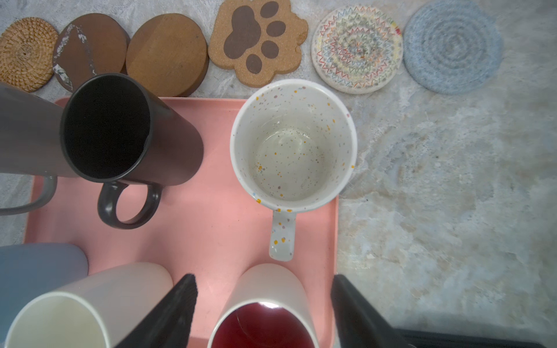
Input: From where this photo was taken, how far away is the surface at (350, 326) (millimetres)? Just the number.
Output: 78
Input: dist the surface at (67, 56) to the surface at (298, 94) (millimetres)? Just the number.
Output: 327
Input: If you measured from the camera, would the surface at (165, 330) or the surface at (298, 94) be closer?
Output: surface at (165, 330)
Input: Range to the surface at (67, 56) (millimetres)? Just the number.
Output: 265
Input: How far does the camera sit from the surface at (465, 159) (millimetres)? Just the number.
Output: 215
